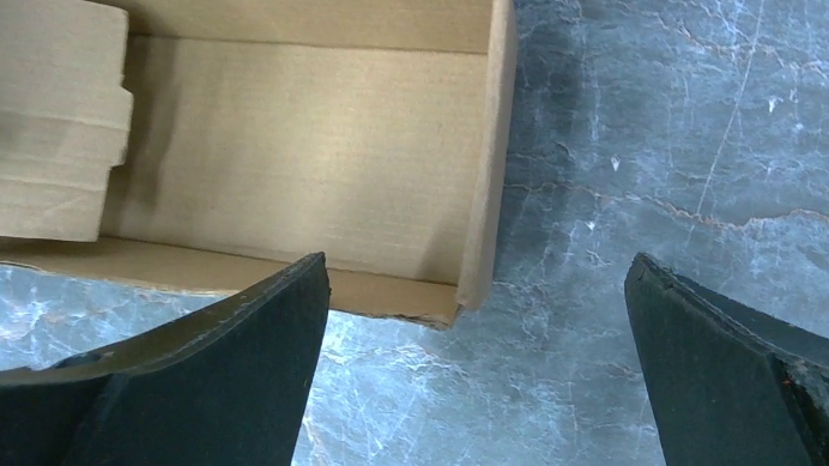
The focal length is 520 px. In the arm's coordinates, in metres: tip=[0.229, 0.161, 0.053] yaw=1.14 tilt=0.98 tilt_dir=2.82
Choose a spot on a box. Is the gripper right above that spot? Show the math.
Box: at (320, 66)
Spot straight below the gripper: (475, 263)
Offset right in the image ≈ -0.070 m
Offset up in the image ≈ 0.077 m
Image right, in the arm's axes = (cos(yaw), sin(yaw)) = (cos(1.14), sin(1.14)) = (0.418, 0.909)
Image up, in the arm's axes = (-sin(yaw), cos(yaw)) = (-0.909, 0.418)
Move = offset right · image right + offset up · image up = -0.070 · (0.418, 0.909) + 0.077 · (-0.909, 0.418) = (-0.099, -0.031) m
Target = tip + move = (0.229, 0.161) + (-0.099, -0.031) = (0.130, 0.130) m
Length of the move = √((-0.099)² + (-0.031)²) = 0.104 m
Lined up (within 0.02 m)? 0.104 ≥ 0.02, so no
